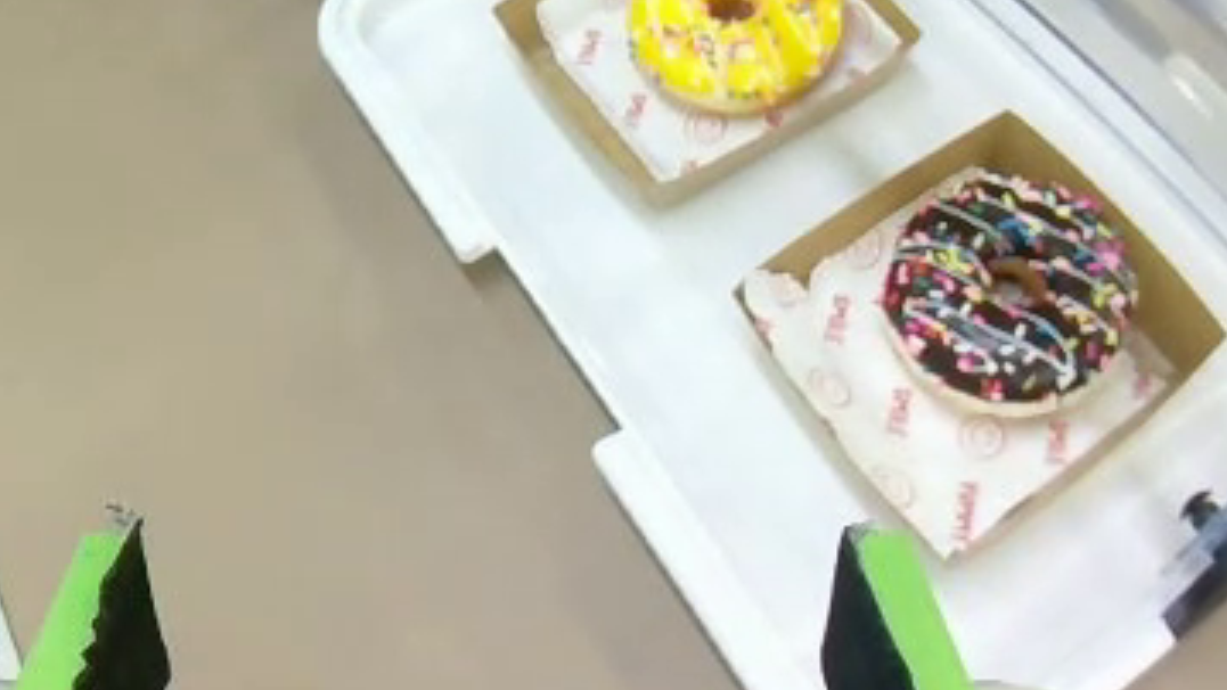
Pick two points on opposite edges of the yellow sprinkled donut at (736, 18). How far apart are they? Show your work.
True span ≈ 9.2 cm
Edge pixels: (630, 23), (842, 23)
Apparent span = 842 - 630 = 212 px
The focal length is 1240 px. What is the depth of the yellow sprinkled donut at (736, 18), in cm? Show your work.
Distance from the camera = focal length × true span / apparent span = 1240 × 9.2 / 212 = 53.8 cm
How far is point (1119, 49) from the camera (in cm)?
30.5
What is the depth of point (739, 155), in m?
0.499
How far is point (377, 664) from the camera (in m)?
0.439
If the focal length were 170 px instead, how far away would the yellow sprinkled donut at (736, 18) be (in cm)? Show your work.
Distance from the camera = focal length × true span / apparent span = 170 × 9.2 / 212 = 7.4 cm
